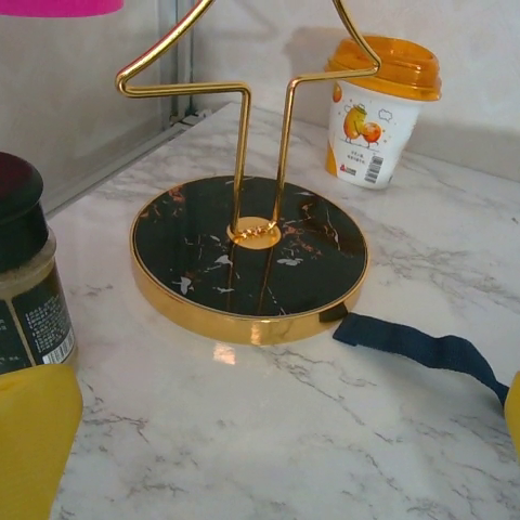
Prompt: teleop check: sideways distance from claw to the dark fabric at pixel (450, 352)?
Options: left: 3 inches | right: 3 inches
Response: right: 3 inches

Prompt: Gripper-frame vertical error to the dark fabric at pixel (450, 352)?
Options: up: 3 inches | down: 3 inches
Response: down: 3 inches

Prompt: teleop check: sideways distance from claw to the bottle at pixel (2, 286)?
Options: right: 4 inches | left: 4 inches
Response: left: 4 inches

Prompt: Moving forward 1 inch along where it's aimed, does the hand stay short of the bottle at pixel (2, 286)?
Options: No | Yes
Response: Yes

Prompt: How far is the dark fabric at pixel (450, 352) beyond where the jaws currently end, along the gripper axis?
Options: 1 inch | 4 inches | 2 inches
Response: 4 inches

